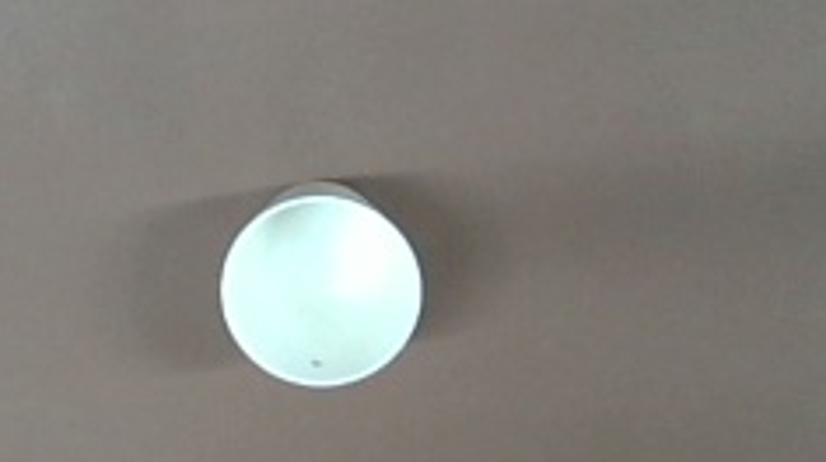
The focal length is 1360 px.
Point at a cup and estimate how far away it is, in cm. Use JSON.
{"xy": [320, 278], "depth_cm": 53.3}
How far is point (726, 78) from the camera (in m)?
0.599
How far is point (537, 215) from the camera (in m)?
0.609
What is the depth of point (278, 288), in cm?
53.2
